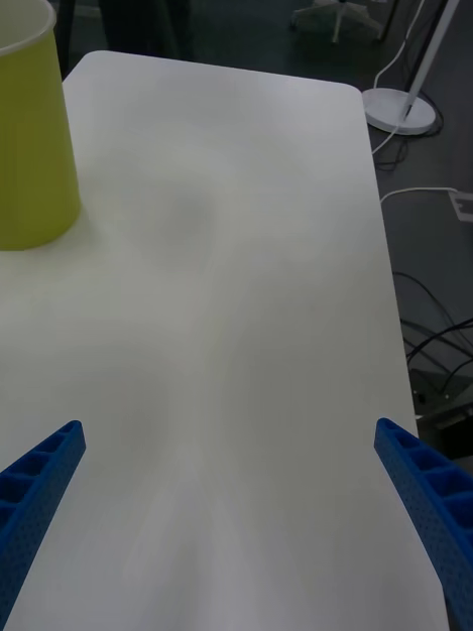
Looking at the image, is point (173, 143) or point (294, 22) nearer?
point (173, 143)

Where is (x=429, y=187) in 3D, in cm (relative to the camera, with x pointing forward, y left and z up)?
(206.6, -100.3, 66.5)

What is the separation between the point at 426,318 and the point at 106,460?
58.22 inches

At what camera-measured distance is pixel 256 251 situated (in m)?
0.535

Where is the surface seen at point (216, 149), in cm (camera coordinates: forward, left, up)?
(67.8, 3.5, 28.4)

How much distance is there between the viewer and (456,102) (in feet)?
8.494

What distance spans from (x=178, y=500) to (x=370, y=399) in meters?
0.219

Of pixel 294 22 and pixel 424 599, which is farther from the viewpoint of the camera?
pixel 294 22

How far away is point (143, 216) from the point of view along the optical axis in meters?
0.565

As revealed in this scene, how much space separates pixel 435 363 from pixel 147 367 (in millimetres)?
1312

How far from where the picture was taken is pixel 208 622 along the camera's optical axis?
0.304m

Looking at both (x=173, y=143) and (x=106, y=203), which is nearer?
(x=106, y=203)

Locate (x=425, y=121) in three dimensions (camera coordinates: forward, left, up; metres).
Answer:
(2.316, -1.102, 1.135)

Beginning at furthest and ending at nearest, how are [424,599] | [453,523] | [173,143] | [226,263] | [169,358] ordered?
[173,143], [226,263], [169,358], [424,599], [453,523]

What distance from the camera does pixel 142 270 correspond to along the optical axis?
50.4cm

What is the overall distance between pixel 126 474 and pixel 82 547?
66 millimetres

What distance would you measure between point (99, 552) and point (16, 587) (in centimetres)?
25.1

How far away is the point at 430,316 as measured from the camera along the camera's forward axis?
1.569m

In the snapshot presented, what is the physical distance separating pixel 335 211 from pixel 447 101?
104.41 inches

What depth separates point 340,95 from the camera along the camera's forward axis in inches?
32.29

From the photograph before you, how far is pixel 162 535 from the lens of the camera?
0.336 metres

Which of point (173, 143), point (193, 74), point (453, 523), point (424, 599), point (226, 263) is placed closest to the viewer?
point (453, 523)

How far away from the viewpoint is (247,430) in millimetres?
390
